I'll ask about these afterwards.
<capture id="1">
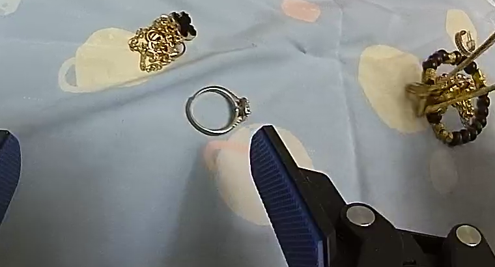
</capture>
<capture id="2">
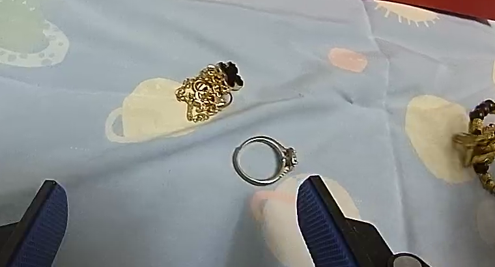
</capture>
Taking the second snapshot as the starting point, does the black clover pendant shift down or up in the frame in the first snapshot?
up

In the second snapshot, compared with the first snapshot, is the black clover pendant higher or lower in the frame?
lower

